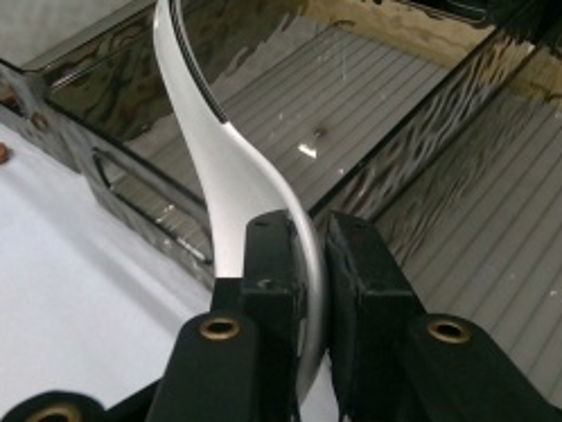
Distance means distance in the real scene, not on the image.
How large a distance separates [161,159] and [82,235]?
0.230 ft

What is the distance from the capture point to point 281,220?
9.7 centimetres

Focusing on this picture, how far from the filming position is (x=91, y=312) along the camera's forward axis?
0.798ft

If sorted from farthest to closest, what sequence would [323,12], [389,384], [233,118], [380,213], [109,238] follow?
[323,12] > [233,118] > [109,238] > [380,213] > [389,384]

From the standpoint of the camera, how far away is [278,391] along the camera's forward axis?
0.075 metres

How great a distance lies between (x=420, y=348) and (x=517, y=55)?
11.34 inches

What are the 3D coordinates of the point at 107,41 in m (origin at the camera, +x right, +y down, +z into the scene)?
(-0.098, -0.096, 0.273)

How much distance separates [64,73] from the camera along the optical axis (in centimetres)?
26.0

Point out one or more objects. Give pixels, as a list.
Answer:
- spoon [215, 134]

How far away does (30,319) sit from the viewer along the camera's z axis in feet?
0.795

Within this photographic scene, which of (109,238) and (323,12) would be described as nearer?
(109,238)

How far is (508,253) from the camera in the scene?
0.831 ft

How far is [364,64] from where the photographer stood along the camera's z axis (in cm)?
36.9

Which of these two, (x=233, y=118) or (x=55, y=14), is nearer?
(x=233, y=118)

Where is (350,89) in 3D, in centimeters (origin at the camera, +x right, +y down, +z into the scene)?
(4.9, -8.6, 35.1)

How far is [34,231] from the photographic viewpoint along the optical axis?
280mm

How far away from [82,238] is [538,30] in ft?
0.998

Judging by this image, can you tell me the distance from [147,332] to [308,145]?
153 millimetres
